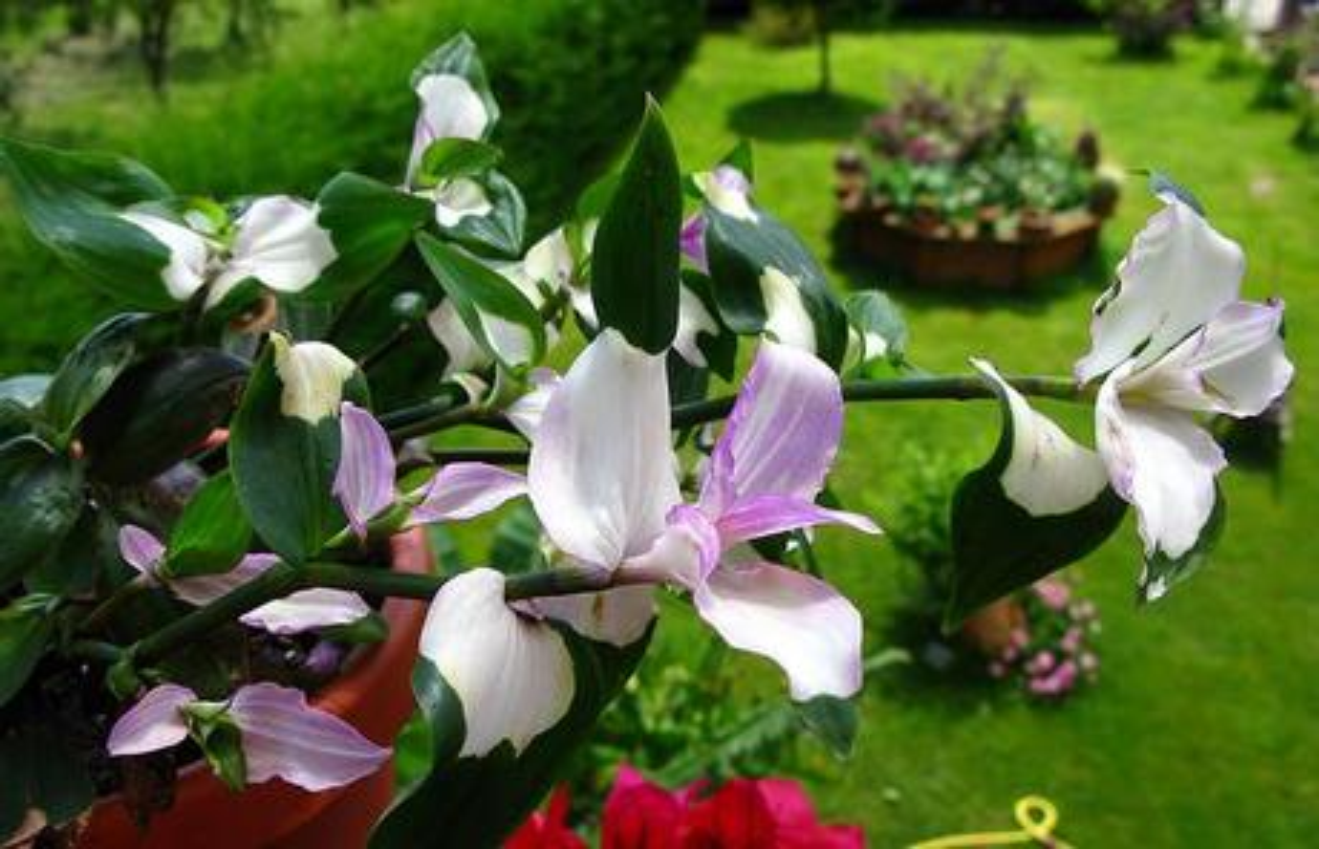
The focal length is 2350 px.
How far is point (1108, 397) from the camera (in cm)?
41.9
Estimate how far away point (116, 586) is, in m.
0.45
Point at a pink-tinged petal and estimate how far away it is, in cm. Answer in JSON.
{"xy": [606, 454], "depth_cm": 39.7}
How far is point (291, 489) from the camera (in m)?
0.41
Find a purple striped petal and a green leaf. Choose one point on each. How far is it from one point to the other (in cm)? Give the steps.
Purple striped petal: at (787, 626), depth ~ 40.0 cm
Green leaf: at (640, 242), depth ~ 40.0 cm
Gap in the image plane ~ 7.0 cm
Depth gap = 40.0 - 40.0 = 0.0 cm
Straight-line distance = sqrt(gap in the image plane**2 + depth gap**2) = sqrt(7.0**2 + 0.0**2) = 7.0 cm
